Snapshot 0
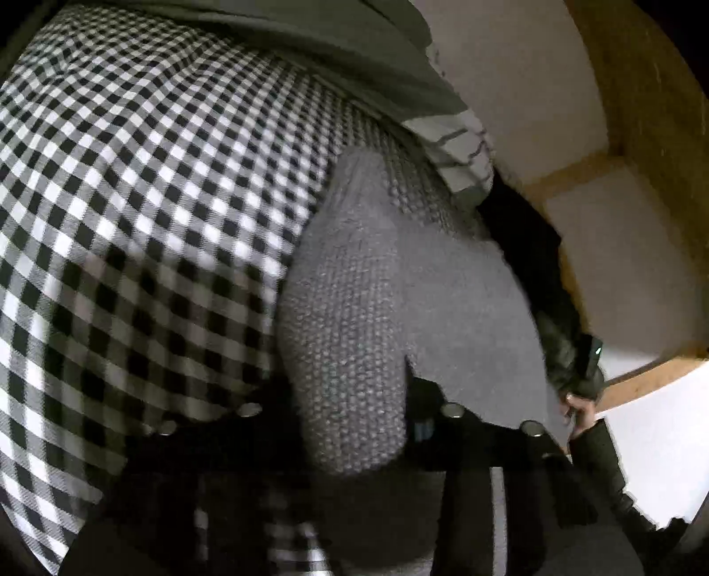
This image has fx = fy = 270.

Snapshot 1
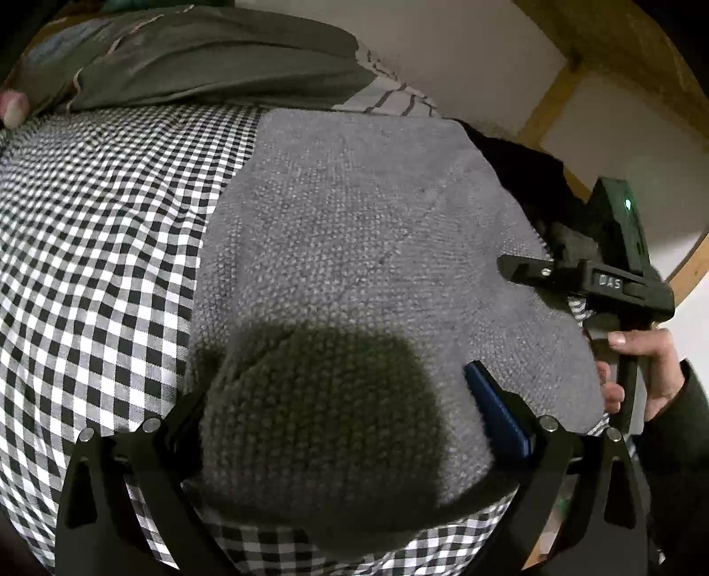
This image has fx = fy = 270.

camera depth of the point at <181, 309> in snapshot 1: 15.2cm
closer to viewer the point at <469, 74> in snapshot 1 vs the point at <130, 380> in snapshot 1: the point at <130, 380> in snapshot 1
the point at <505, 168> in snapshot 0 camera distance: 117.6cm
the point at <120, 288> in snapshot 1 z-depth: 13.6cm
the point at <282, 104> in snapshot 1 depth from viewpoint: 41.6cm
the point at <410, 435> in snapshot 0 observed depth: 7.8cm
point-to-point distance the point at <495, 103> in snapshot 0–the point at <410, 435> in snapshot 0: 131.3cm
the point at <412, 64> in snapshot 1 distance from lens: 89.5cm
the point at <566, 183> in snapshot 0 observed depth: 108.0cm
